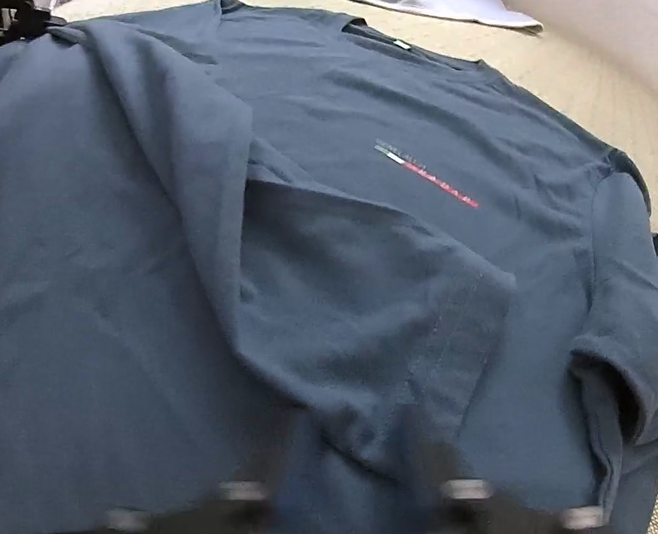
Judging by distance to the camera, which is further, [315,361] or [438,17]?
[438,17]

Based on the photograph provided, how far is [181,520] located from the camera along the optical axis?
59mm

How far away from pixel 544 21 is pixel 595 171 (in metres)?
0.65

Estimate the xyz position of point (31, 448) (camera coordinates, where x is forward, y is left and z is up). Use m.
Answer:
(0.084, 0.093, -0.051)

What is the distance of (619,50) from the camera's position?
0.66 m

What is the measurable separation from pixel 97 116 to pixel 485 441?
0.24 meters

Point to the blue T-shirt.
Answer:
(361,145)

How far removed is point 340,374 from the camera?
115 mm

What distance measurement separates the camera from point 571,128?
0.24m

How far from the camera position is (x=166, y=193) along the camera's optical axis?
0.16 metres

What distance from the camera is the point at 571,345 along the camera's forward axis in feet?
0.42

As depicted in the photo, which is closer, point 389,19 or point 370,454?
point 370,454

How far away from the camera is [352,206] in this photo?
0.14 metres

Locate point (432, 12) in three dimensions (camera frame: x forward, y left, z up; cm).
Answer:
(41.2, -12.4, 33.3)

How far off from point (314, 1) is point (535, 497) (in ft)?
1.62

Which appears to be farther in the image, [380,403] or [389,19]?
[389,19]

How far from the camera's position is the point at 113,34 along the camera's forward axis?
0.683 feet

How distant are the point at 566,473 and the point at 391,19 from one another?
42.8cm
